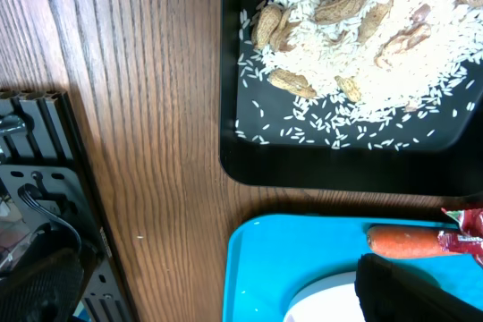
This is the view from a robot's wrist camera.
the teal tray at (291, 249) L/R of the fingertips = right
the red wrapper offset from gripper (L/R) = 20.1 centimeters right
tool tip to the red wrapper along axis = 10.1 centimeters
end effector to the teal tray axial = 16.1 centimeters
